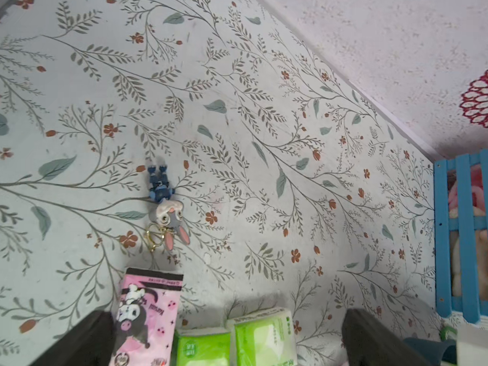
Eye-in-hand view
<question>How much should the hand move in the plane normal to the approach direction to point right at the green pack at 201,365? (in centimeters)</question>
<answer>left: 3.1, down: 15.9</answer>
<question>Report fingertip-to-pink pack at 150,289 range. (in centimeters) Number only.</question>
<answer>16.0</answer>
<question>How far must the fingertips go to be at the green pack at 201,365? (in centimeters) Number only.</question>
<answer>17.7</answer>
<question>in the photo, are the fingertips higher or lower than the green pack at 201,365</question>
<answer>higher</answer>
